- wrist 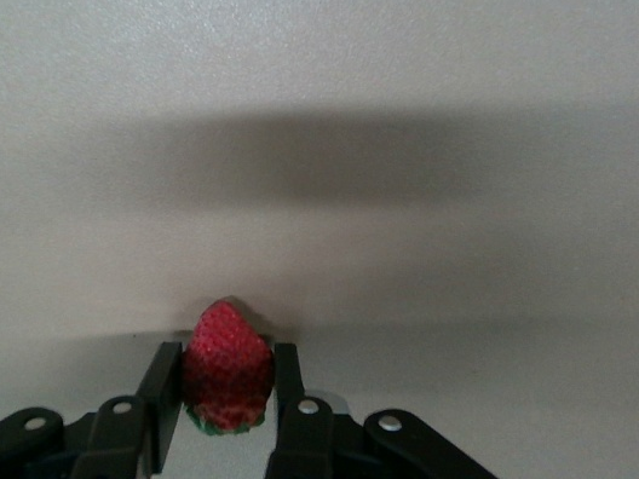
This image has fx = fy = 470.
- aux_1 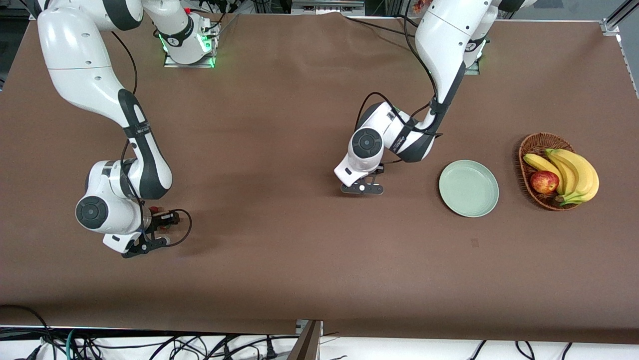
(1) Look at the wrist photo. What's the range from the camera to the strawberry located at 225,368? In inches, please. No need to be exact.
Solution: roughly 6in
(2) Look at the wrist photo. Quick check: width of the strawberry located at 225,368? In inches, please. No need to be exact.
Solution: roughly 1in
